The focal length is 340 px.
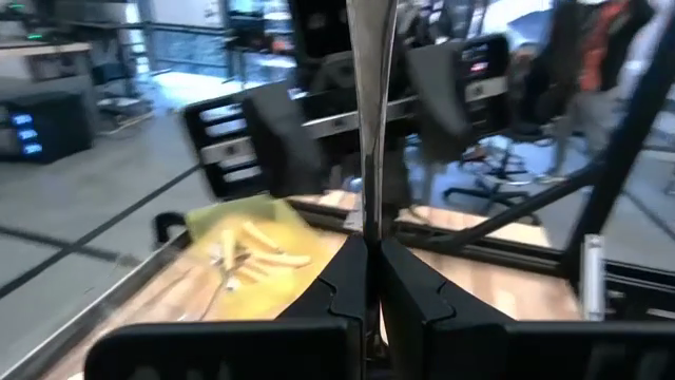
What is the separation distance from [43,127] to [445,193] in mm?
3260

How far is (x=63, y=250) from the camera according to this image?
1891 mm

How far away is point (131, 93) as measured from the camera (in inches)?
173.27

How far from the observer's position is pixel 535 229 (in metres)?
0.798

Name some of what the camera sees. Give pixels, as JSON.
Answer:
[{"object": "silver fork", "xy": [371, 116]}]

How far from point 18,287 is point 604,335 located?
229.9cm

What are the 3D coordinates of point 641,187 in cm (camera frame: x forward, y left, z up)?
(317.6, -282.7, 5.7)

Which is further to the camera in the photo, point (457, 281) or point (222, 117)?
point (457, 281)

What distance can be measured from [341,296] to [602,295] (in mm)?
710

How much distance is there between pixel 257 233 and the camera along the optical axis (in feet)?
2.340

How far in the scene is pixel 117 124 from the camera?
3649mm

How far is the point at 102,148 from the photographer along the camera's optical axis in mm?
3156

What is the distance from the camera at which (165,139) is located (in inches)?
135.19

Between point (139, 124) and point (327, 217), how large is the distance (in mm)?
3797

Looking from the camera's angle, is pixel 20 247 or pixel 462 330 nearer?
pixel 462 330

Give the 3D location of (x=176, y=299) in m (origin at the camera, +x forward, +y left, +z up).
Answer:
(0.550, 0.266, -0.171)

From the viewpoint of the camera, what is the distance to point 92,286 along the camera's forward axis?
1678 millimetres
